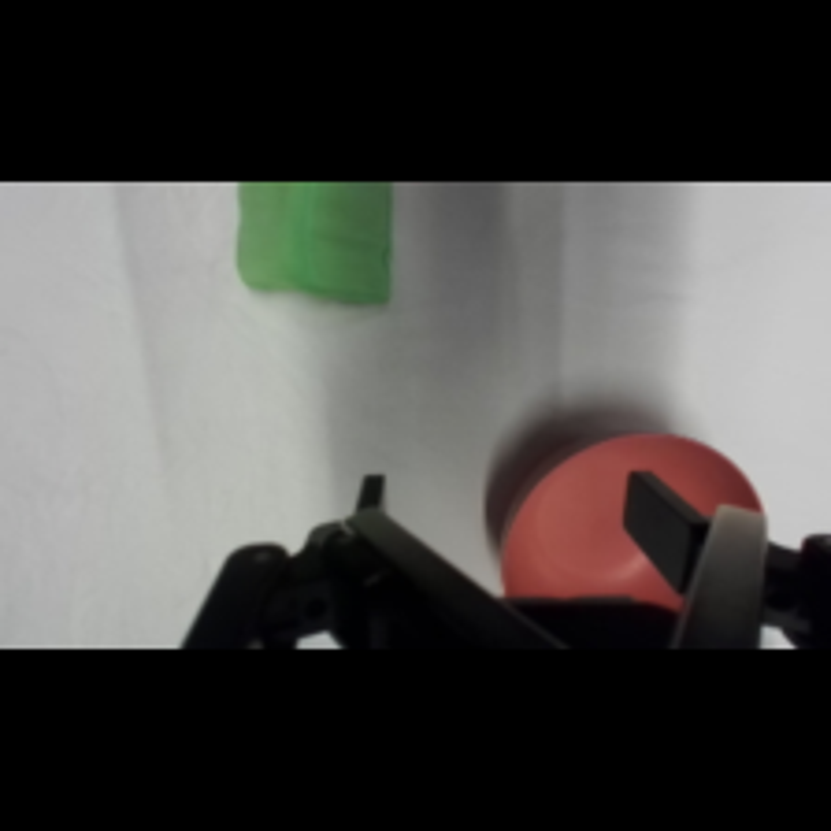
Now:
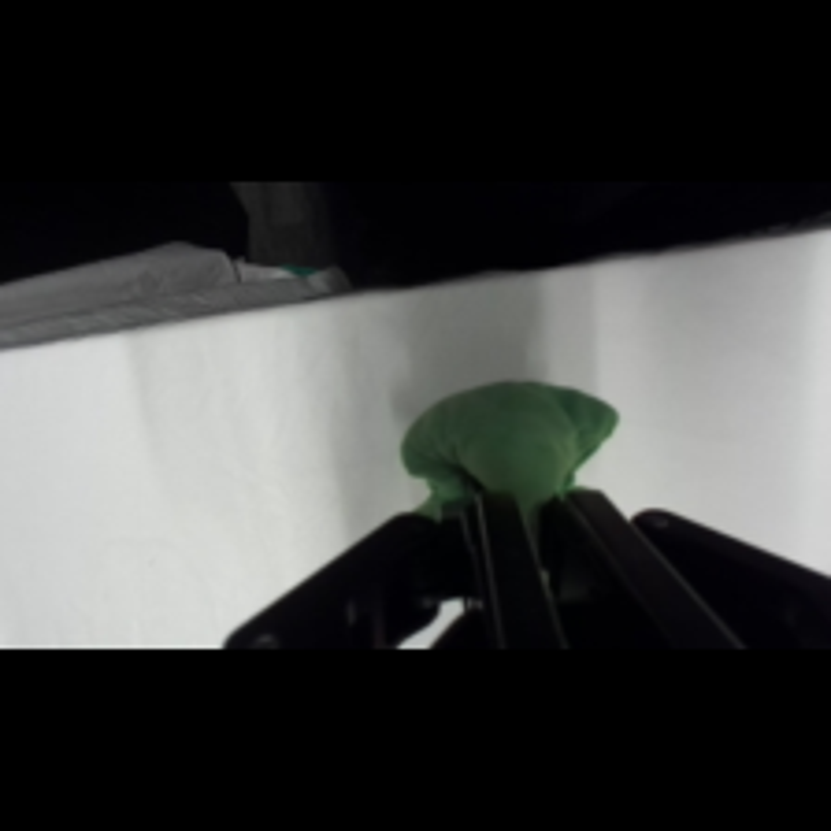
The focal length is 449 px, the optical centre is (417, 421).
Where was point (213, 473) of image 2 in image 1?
[61, 270]
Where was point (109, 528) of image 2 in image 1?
out of view
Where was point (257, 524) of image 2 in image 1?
[101, 320]
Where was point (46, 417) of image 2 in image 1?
out of view
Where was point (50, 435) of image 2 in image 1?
out of view
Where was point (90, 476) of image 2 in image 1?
out of view
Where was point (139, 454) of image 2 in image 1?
out of view
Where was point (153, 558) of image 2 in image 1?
[7, 347]
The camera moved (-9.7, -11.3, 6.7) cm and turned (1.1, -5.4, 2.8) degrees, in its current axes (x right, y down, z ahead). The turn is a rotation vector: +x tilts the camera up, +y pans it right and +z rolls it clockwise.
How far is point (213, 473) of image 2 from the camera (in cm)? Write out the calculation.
Match in image 1: (61, 270)
Lens distortion: small
Corrected for the turn = (61, 270) rotated by (-1.1, 5.4, -2.8) degrees = (121, 304)
Shift in y = 304 - 473 = -169 px
Pixels from centre = 304 - 421 = -117 px
Depth = (focal length * move down - pixels from centre * move ahead) / shift = (449 * (-11.3) - (-117) * 6.7) / (-169) = (-5073.7 - (-783.9)) / (-169) = -4289.8 / (-169) = 25.4 cm
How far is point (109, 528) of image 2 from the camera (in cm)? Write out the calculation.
Match in image 1: out of view, so can't triangulate
Estimated depth ~ 26.3 cm
